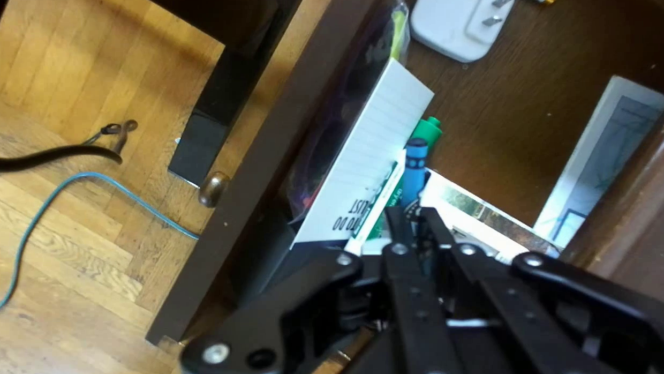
Point (x=340, y=25) and the white card near (x=367, y=148): which one is nearer to the camera? Tell me briefly. -> Point (x=340, y=25) is in front.
What's the camera's distance to the blue pen near (x=414, y=171) in m? Tell me briefly. -> Its depth is about 0.152 metres.
Along the viewing direction, how far away is point (x=616, y=331) in m? Tell me briefly. -> Close to 0.098 metres.
